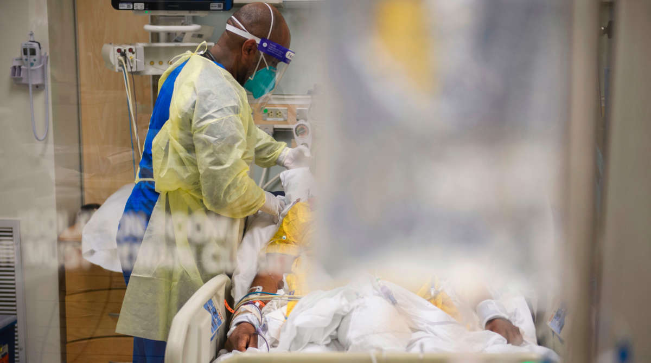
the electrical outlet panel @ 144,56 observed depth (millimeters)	2021
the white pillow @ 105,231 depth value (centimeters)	220.7
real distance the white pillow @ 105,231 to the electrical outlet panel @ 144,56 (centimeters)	69.2
